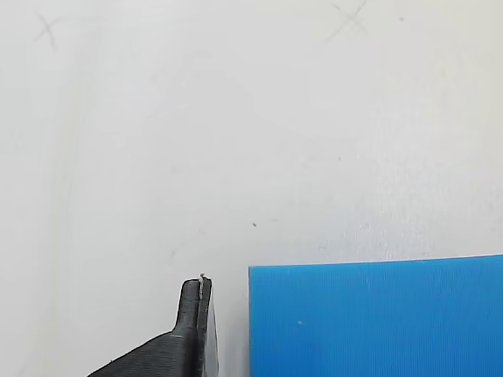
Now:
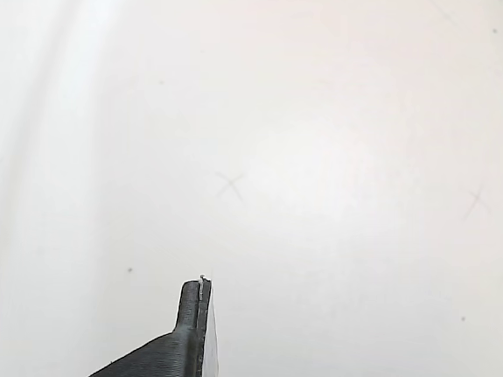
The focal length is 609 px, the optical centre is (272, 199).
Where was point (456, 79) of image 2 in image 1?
out of view
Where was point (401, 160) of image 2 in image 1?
out of view
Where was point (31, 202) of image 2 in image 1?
out of view
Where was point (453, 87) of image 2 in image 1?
out of view
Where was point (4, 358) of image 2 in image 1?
out of view
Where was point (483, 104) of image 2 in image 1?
out of view
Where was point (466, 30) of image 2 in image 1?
out of view
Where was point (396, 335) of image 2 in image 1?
out of view
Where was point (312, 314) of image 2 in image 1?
out of view
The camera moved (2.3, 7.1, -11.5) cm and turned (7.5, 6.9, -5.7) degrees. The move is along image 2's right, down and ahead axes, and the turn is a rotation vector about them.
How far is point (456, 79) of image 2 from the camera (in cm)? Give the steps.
Same point in image 1: out of view, so can't triangulate
Estimated depth ≈ 28.1 cm
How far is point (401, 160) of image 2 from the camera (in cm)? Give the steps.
Same point in image 1: out of view, so can't triangulate
Estimated depth ≈ 25.8 cm
